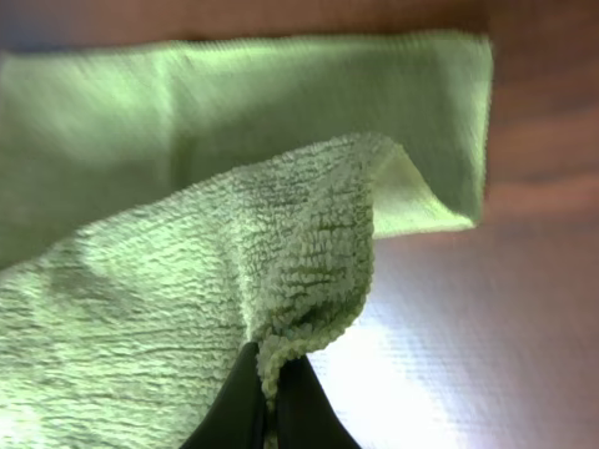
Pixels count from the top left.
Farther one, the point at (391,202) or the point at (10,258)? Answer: the point at (10,258)
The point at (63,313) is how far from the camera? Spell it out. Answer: nineteen centimetres
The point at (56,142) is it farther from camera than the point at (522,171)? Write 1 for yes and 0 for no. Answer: 1
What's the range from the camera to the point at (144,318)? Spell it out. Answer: eighteen centimetres
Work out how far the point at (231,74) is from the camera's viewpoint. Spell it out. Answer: twenty centimetres
